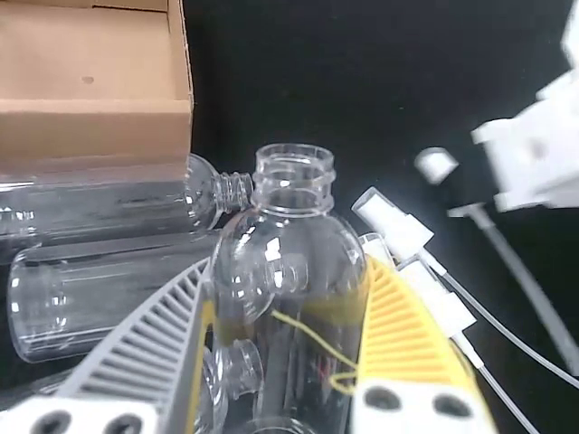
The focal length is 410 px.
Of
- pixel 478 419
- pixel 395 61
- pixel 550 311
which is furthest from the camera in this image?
pixel 395 61

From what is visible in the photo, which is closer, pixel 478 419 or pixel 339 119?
pixel 478 419

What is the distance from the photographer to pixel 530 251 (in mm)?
251

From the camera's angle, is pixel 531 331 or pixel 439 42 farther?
pixel 439 42

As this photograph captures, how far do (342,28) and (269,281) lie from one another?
30.4 centimetres

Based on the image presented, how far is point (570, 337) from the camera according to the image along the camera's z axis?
0.22 meters

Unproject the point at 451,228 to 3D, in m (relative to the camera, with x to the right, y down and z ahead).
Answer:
(0.105, 0.011, 0.250)

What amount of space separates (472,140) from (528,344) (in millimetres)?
146

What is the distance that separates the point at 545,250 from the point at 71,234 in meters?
0.26

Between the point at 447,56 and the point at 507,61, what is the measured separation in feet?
0.20

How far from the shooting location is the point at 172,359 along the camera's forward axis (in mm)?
90

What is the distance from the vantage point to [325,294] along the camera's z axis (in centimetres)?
10.3

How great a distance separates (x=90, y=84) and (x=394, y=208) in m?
0.19

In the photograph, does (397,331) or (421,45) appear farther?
(421,45)

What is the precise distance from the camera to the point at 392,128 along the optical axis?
0.950ft

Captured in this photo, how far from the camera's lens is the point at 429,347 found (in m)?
0.09

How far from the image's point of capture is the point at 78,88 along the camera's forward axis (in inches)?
9.49

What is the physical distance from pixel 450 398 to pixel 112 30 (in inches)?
11.01

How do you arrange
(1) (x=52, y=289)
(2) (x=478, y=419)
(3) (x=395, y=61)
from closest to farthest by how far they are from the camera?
(2) (x=478, y=419) → (1) (x=52, y=289) → (3) (x=395, y=61)

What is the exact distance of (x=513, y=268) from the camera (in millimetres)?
242

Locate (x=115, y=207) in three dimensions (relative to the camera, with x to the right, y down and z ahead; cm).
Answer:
(-7.3, -0.1, 18.4)

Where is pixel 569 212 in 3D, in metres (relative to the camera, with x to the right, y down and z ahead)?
(0.195, 0.001, 0.276)

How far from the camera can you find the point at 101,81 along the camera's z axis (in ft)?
0.81
